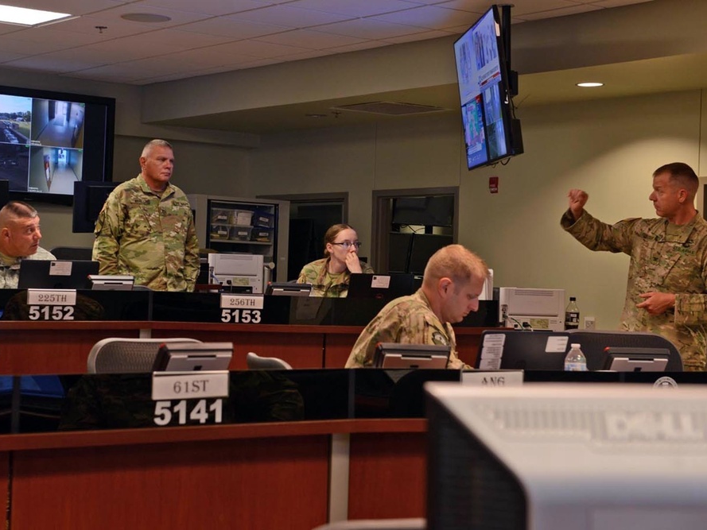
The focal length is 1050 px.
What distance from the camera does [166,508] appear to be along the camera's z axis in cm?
228

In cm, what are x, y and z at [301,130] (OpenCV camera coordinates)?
(-55, -140, 1096)

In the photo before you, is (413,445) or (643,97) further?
(643,97)

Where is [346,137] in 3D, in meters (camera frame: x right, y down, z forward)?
(-0.07, -1.26, 10.41)

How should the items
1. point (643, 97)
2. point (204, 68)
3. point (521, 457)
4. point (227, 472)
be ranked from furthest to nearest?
point (204, 68), point (643, 97), point (227, 472), point (521, 457)

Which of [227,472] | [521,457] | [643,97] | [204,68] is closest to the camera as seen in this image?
[521,457]

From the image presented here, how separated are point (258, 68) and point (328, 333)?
14.3 ft

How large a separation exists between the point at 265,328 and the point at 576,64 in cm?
283

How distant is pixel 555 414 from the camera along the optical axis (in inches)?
25.4

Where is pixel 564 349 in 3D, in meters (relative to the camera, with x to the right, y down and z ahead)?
(0.63, 0.25, 3.11)

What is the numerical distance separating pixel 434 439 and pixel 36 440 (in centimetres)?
166

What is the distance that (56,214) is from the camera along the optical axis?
1034 centimetres

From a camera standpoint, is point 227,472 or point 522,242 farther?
point 522,242

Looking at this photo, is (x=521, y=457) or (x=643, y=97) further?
(x=643, y=97)

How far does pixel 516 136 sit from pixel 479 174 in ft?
9.41

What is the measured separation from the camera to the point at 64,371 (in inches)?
193

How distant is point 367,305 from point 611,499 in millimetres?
5146

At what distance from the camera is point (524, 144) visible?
8.65m

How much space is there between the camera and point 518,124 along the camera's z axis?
6.28 m

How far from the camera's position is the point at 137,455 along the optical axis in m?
2.25

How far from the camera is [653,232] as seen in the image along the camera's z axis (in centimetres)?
478

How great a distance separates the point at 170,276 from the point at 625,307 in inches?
105

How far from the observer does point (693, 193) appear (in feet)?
15.5
